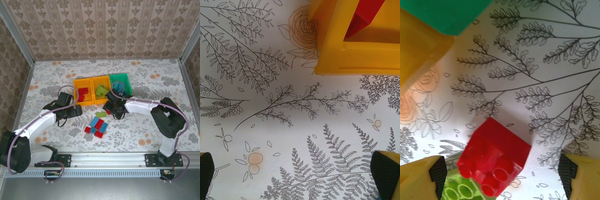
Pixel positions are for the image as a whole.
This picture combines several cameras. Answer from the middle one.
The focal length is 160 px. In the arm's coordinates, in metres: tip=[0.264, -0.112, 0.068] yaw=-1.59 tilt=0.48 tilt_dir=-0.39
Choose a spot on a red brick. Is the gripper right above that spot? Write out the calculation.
Red brick: pixel (364, 19)
Spot straight below the gripper: (279, 137)
Error right in the picture ≈ 0.060 m
Error up in the picture ≈ 0.094 m
Picture right, in the arm's axes = (cos(yaw), sin(yaw)) = (cos(-1.59), sin(-1.59)) = (-0.019, -1.000)
Picture up, in the arm's axes = (-sin(yaw), cos(yaw)) = (1.000, -0.019)
Move = error right × picture right + error up × picture up = 0.060 × (-0.019, -1.000) + 0.094 × (1.000, -0.019) = (0.093, -0.062) m
New position = tip + move = (0.264, -0.112) + (0.093, -0.062) = (0.357, -0.174) m
Distance to move = √(0.093² + (-0.062)²) = 0.112 m
Lined up (within 0.02 m)? 0.112 ≥ 0.02, so no
